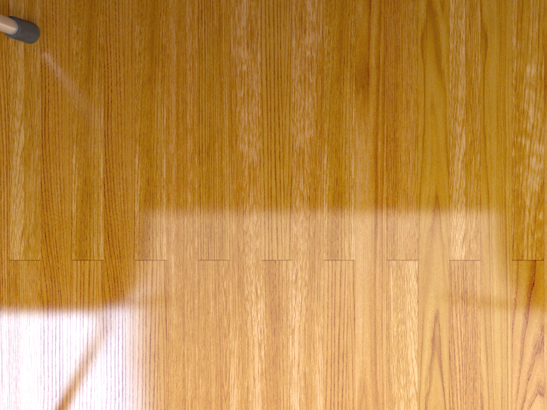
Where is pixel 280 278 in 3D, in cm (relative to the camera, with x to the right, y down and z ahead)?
(1, 6, 39)

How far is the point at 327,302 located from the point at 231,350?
89 millimetres

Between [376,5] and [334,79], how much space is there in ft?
0.23

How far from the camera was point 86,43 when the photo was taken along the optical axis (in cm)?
39

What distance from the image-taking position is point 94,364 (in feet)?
1.29

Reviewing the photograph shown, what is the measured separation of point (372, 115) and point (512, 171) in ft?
0.41

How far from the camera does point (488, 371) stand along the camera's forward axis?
39cm

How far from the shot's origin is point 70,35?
1.29ft

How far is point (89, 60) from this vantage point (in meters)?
0.39

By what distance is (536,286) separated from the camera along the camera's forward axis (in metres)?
0.39

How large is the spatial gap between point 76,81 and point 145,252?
0.15m

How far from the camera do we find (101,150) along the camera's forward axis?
1.29 ft

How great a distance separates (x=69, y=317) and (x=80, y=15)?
0.25 m

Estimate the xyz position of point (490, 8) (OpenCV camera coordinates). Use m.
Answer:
(0.18, -0.16, 0.39)

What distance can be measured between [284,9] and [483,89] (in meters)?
0.18

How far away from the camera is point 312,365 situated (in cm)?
39

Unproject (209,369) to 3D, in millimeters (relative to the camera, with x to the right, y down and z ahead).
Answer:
(-53, 136, 393)

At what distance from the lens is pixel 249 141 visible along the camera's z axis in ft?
1.29
